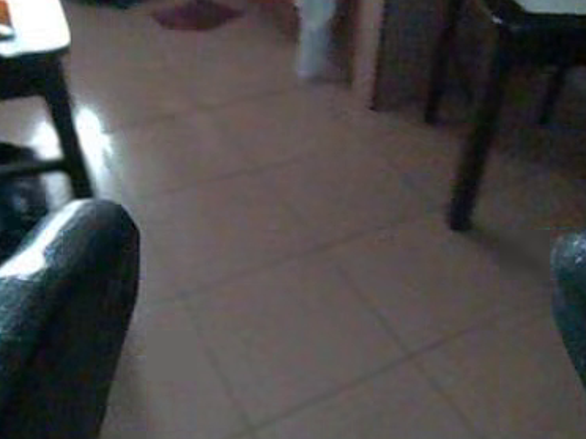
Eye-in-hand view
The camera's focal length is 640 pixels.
What depth does the camera see the spot at (117, 224) at in inches? No need to be exact.
4 inches
Compute the depth of the spot at (415, 335) in camera coordinates. I need it in inches. No need to be exact.
41 inches
Which object, the spot at (278, 428) or the spot at (85, 258), has more distance to the camera?
the spot at (278, 428)
What's the as-the-crow-flies distance from the spot at (415, 335) to the spot at (278, 428) in inches? No need to be exact.
11 inches
Camera distance of the spot at (257, 427) in inches? No need to be exact.
36 inches
